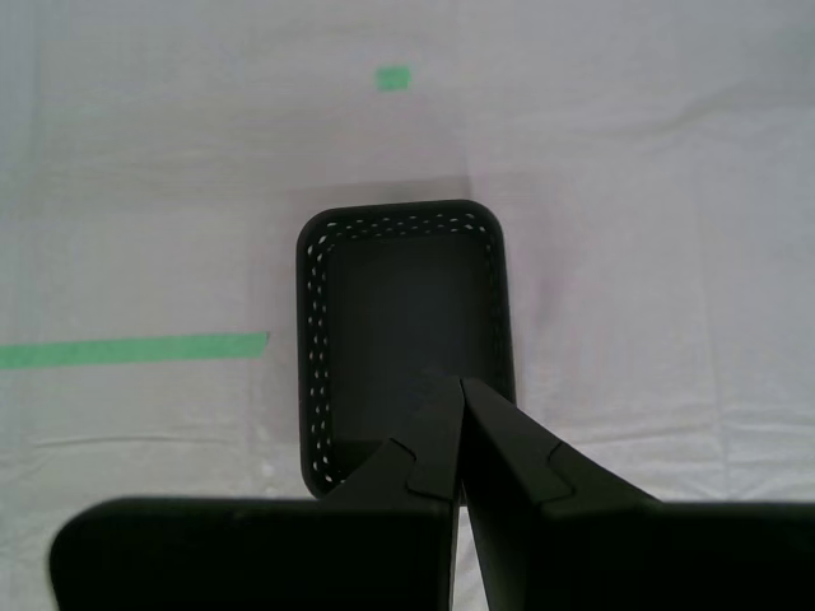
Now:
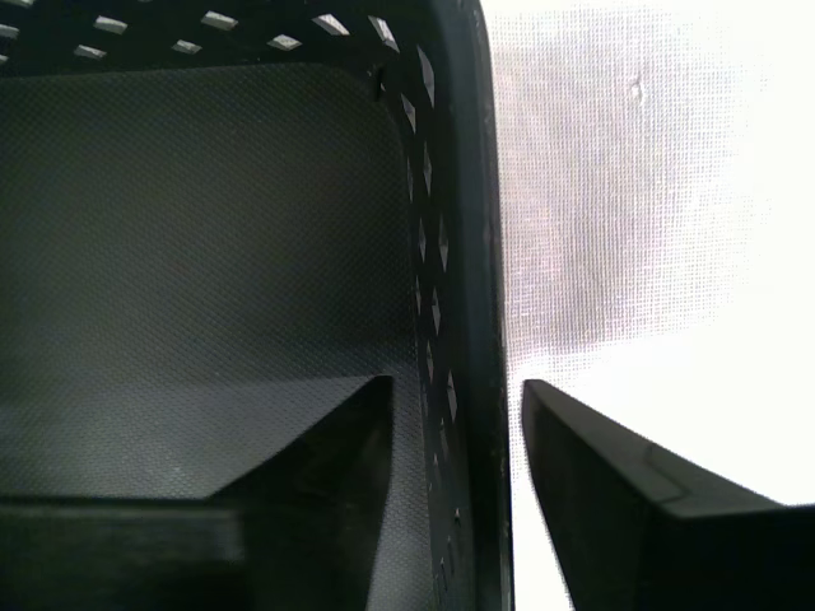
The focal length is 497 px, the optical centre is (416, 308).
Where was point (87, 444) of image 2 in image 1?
[383, 350]
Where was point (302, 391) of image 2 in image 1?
[453, 334]
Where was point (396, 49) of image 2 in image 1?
[484, 232]
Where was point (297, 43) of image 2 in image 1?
[456, 230]
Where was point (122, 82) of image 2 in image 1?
[407, 241]
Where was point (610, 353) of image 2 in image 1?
[558, 324]
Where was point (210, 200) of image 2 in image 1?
[428, 273]
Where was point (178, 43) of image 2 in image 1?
[426, 231]
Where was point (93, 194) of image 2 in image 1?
[395, 272]
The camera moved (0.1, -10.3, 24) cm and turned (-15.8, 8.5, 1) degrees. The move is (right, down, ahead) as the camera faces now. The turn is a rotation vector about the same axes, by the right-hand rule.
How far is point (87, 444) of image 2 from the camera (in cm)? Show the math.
In image 1: (383, 350)
Lens distortion: small
Corrected for the turn = (383, 350) rotated by (15.8, -8.5, -1) degrees = (306, 212)
Disparity in y = 212 - 444 = -232 px
Pixels from centre = 212 - 308 = -96 px
Depth = (focal length * move down - pixels from centre * move ahead) / disparity = (497 * (-10.3) - (-96) * 24) / (-232) = (-5119.1 - (-2304)) / (-232) = -2815.1 / (-232) = 12.1 cm
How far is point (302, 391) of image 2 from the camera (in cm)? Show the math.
In image 1: (453, 334)
Lens distortion: small
Corrected for the turn = (453, 334) rotated by (15.8, -8.5, -1) degrees = (378, 195)
Disparity in y = 195 - 391 = -196 px
Pixels from centre = 195 - 308 = -113 px
Depth = (focal length * move down - pixels from centre * move ahead) / disparity = (497 * (-10.3) - (-113) * 24) / (-196) = (-5119.1 - (-2712)) / (-196) = -2407.1 / (-196) = 12.3 cm
